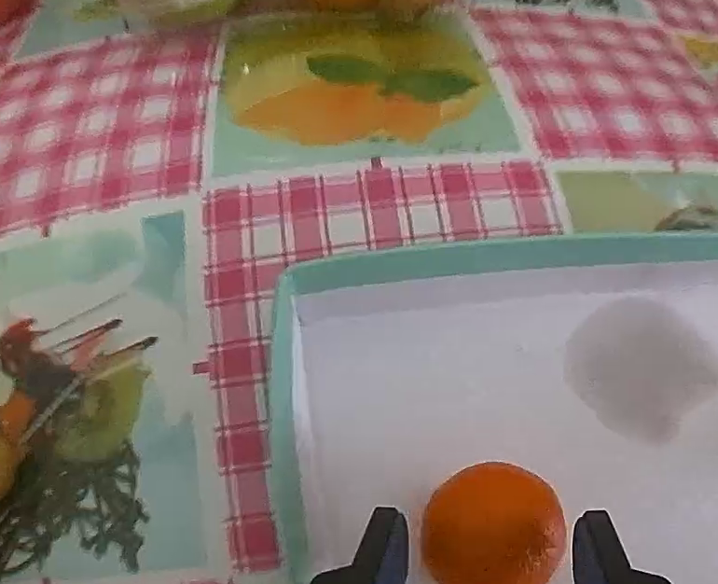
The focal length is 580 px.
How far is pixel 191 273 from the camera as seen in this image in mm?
181

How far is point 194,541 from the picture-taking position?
14.4cm

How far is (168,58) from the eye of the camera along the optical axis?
0.237m

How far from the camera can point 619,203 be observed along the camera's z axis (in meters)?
0.196

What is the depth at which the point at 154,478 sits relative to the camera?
0.152m

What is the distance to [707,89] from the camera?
9.52 inches

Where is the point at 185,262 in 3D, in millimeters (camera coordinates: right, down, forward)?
(-57, -11, 183)

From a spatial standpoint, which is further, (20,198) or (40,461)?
(20,198)

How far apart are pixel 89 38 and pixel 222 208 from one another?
6.06 inches

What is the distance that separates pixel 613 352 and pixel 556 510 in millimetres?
70

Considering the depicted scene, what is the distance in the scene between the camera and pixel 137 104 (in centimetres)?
21.8

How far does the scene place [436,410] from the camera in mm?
159

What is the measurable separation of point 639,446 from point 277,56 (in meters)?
0.209

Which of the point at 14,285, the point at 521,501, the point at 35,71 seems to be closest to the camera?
the point at 521,501

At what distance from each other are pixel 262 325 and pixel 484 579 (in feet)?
0.325

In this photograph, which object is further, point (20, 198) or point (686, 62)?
point (686, 62)

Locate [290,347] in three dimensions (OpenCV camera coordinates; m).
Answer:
(-0.017, 0.013, 0.141)

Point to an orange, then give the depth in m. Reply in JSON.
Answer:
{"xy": [494, 534], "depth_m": 0.114}
